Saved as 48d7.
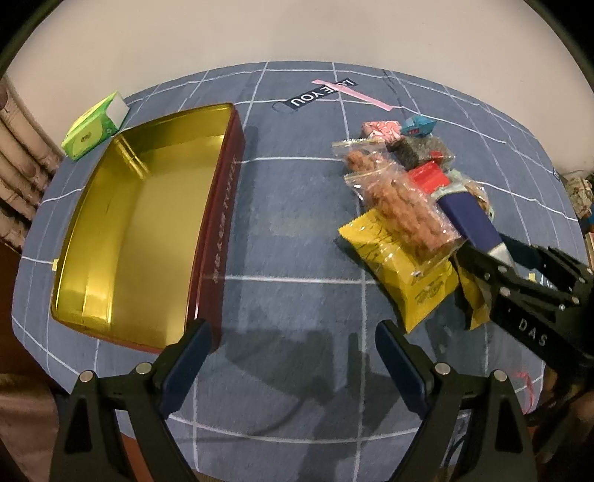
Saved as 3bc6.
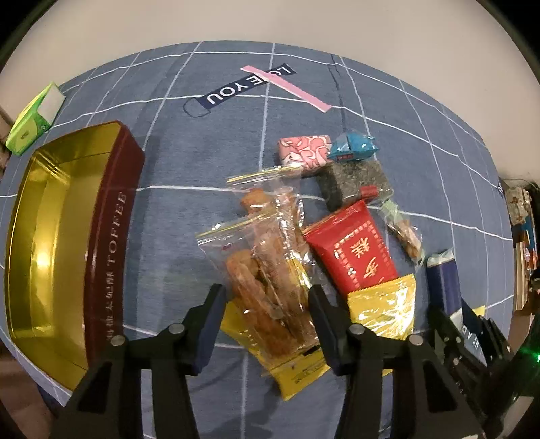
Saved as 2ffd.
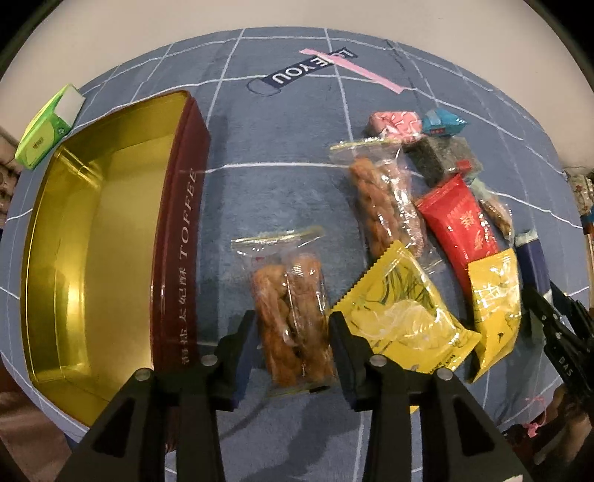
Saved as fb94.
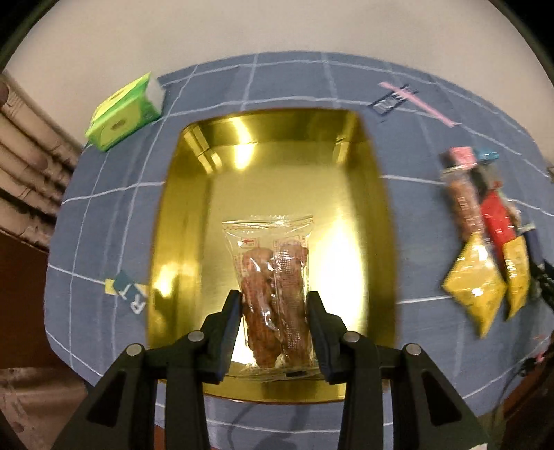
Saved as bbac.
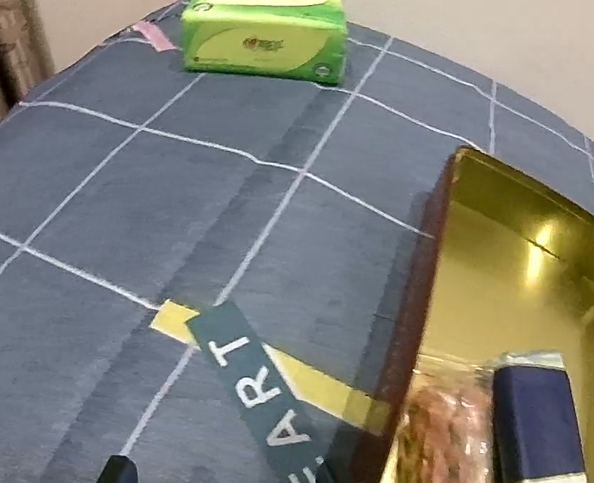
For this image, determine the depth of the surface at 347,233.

around 26.0 cm

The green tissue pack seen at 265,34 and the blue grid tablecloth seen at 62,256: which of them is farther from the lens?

the green tissue pack

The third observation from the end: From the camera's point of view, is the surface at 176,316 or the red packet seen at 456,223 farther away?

the red packet seen at 456,223

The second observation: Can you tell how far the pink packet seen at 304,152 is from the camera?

around 15.8 cm

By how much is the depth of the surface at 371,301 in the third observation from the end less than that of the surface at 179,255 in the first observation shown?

6.4 cm

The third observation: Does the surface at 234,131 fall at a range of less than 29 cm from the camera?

yep

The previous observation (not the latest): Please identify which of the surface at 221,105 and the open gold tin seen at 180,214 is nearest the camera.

the open gold tin seen at 180,214

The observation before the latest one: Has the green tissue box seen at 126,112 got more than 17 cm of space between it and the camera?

yep

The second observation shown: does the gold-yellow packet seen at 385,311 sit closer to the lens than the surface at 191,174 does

yep

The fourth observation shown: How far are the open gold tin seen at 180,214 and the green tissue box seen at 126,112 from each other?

around 22.5 cm

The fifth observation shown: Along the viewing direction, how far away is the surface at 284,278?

around 23.2 cm

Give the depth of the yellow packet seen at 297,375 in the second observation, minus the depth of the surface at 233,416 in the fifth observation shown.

-5.6 cm

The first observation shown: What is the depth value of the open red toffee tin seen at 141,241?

around 19.4 cm

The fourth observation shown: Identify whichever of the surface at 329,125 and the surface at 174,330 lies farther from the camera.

the surface at 329,125

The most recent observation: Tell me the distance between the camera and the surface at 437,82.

around 41.9 cm

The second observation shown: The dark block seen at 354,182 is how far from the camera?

around 15.5 cm

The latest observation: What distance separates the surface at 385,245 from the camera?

around 25.9 cm

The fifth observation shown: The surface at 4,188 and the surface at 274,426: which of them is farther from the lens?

the surface at 4,188

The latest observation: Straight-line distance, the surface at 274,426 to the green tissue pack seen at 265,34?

around 29.7 cm

